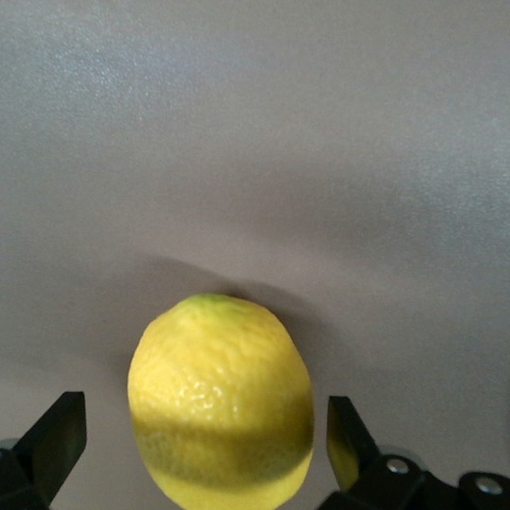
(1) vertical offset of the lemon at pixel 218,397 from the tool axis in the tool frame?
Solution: up by 2.7 centimetres
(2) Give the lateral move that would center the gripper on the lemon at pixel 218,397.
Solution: right by 0.6 centimetres
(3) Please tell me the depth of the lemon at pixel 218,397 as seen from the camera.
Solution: 11.8 centimetres
